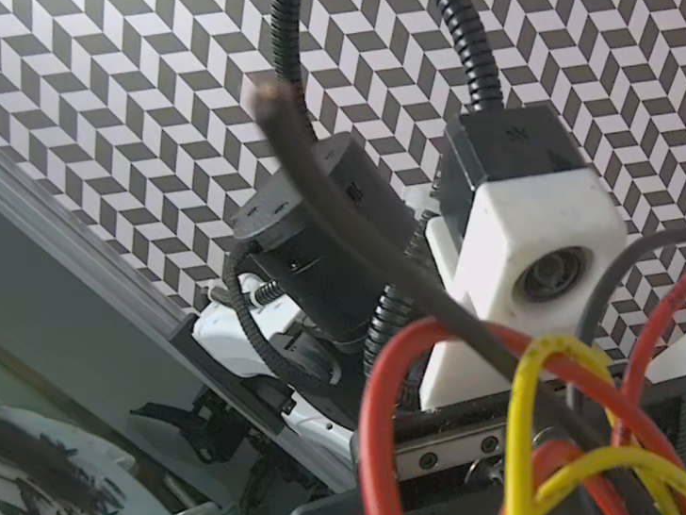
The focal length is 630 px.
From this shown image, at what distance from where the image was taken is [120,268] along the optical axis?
2.486ft

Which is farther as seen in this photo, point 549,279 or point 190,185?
point 190,185

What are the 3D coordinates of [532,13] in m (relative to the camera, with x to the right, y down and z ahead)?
(0.200, -0.231, 0.645)

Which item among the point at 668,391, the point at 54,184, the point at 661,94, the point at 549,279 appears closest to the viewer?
the point at 549,279

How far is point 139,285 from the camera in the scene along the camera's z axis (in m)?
0.77

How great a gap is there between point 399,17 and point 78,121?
13.17 inches

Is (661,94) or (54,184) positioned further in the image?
(54,184)

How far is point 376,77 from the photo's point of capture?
0.68 m

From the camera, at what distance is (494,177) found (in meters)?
0.13

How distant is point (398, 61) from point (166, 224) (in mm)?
299

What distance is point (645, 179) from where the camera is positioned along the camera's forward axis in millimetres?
681

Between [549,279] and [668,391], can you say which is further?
[668,391]

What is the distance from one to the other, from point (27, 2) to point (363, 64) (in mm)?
305

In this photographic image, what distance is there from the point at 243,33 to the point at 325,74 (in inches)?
3.24

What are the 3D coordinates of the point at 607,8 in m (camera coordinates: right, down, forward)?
(0.275, -0.238, 0.632)

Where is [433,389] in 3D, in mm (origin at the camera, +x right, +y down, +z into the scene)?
(28, 36, 180)

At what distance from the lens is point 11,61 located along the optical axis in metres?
0.71

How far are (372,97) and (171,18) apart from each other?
0.20 meters

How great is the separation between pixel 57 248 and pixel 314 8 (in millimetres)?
357

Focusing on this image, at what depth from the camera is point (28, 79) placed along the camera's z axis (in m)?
0.71

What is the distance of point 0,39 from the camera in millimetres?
702

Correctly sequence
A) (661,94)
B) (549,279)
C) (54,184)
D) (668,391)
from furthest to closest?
(54,184) → (661,94) → (668,391) → (549,279)

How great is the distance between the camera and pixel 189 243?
751mm
